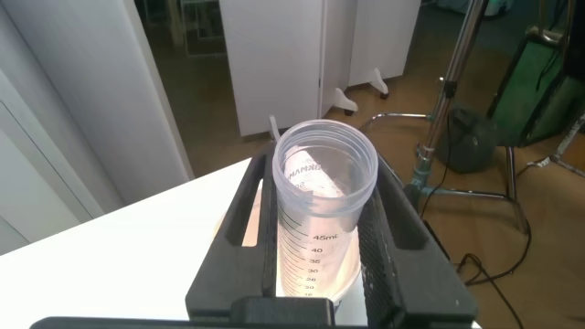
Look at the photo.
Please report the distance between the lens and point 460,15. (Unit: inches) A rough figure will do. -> Around 109 inches.
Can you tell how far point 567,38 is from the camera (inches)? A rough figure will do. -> It's about 38 inches away.
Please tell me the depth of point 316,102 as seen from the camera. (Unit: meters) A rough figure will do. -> I'd estimate 1.42 meters.
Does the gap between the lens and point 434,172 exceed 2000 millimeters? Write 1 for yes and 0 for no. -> 0
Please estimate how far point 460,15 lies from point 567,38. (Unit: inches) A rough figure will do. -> That's roughly 86 inches.
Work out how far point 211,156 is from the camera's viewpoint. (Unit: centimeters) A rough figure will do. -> About 143 centimeters.
